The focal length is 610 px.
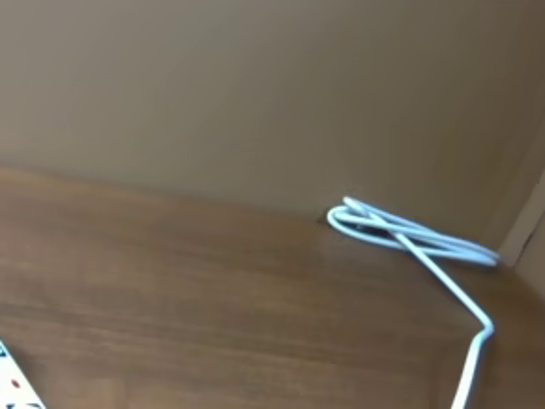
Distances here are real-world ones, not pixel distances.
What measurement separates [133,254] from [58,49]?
21.1 cm

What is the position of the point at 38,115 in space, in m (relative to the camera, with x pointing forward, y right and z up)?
(0.584, -0.230, 0.087)

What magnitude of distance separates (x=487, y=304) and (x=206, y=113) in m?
0.35

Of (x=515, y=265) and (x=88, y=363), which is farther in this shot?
(x=515, y=265)

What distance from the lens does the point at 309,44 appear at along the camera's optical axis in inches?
24.80

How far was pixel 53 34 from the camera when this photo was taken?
556mm

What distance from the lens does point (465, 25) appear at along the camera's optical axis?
2.194ft

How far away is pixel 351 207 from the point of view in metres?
0.71

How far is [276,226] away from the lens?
0.66 metres

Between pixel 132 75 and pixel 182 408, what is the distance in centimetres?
34.9

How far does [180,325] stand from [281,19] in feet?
1.08

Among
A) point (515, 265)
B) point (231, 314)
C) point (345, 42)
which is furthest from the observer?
point (515, 265)

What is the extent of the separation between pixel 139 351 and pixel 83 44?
314mm

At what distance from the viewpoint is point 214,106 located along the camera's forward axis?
630 mm

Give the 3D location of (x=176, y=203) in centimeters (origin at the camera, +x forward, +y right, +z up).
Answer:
(63.3, -10.1, 0.1)

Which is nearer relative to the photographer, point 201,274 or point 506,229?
point 201,274

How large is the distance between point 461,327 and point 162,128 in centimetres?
35.2

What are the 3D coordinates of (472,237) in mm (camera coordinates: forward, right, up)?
(802, 258, -43)

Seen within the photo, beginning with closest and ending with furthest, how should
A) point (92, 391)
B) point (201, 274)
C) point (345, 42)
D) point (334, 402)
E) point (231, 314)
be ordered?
point (92, 391), point (334, 402), point (231, 314), point (201, 274), point (345, 42)

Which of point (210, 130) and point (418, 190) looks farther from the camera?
point (418, 190)

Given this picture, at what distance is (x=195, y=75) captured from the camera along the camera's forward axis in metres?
0.61

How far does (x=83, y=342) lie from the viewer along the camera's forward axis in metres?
0.39

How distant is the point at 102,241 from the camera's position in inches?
20.31
